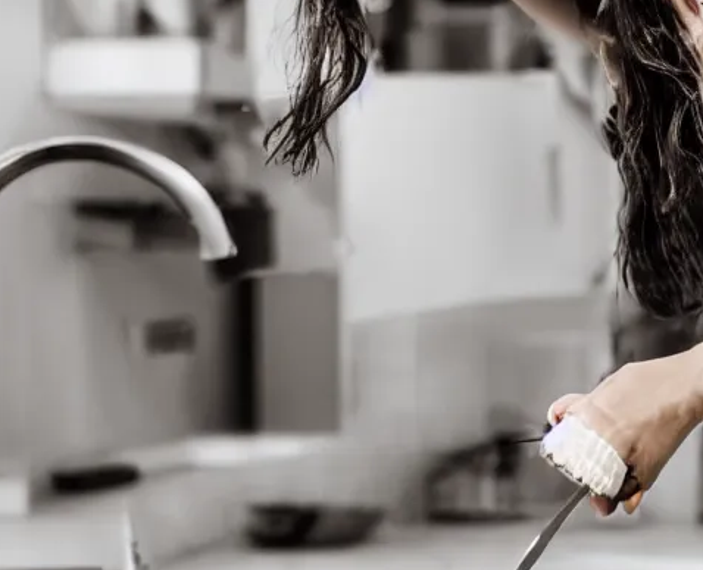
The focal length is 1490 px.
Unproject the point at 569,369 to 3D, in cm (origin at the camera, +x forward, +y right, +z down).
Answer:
(143, 21, 8)

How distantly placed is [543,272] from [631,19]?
22.6 inches

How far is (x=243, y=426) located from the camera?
146 centimetres

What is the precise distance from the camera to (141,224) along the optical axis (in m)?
1.36

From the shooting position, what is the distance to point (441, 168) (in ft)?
4.78

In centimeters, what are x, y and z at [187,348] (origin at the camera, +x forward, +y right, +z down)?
(142, -16, 6)

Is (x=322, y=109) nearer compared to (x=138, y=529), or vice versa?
(x=322, y=109)

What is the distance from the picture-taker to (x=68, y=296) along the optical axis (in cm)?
130

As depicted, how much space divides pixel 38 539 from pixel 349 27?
1.81 feet

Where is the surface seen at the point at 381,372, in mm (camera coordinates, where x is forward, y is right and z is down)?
(1471, 30, 86)

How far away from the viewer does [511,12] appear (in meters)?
1.44

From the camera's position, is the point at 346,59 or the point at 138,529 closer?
the point at 346,59

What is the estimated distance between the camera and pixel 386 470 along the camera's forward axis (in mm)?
1475

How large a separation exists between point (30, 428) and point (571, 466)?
0.73m

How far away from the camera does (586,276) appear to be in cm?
143

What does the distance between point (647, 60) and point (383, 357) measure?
640 mm

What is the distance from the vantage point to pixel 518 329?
1450 mm

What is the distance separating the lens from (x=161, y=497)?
4.55 ft

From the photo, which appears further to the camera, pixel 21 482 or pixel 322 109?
pixel 21 482

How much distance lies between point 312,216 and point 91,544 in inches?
15.0

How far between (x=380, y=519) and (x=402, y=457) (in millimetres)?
64
